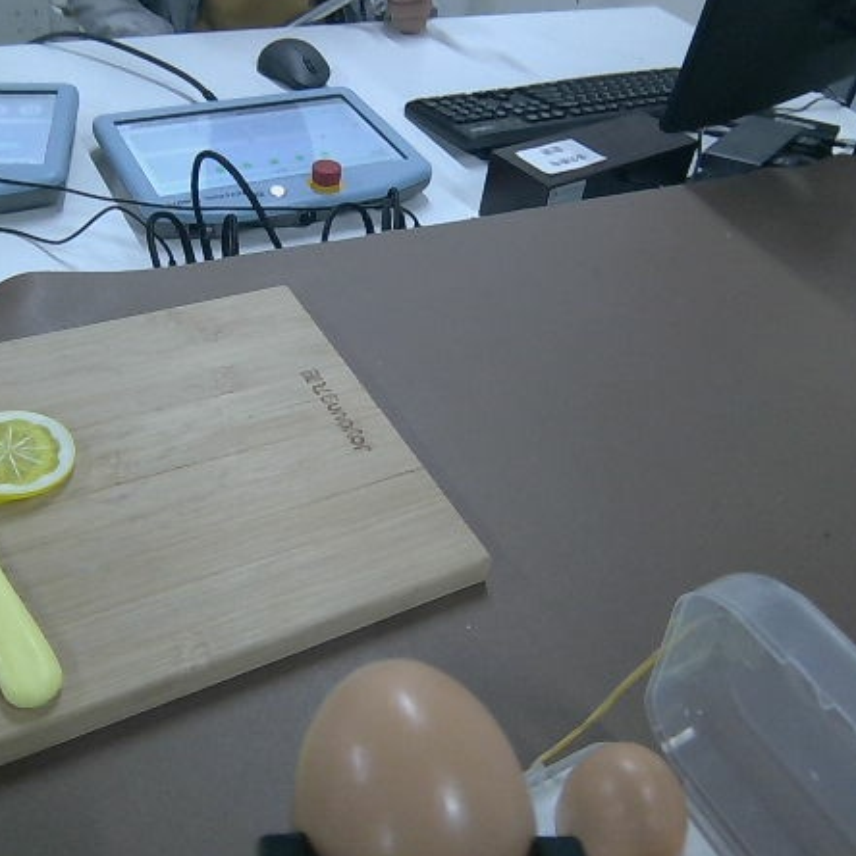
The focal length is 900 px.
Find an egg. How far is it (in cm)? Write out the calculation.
Position in the image: (405, 766)
Endpoints: (299, 758), (515, 758)
Size in the image = 515 - 299 = 216 px
Physical size ≈ 3.7 cm
Depth = focal length × physical size / size in the image = 900 × 3.7 / 216 = 15.4 cm
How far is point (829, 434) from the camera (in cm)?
54.0
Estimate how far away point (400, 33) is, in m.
1.30
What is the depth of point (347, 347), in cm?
55.9
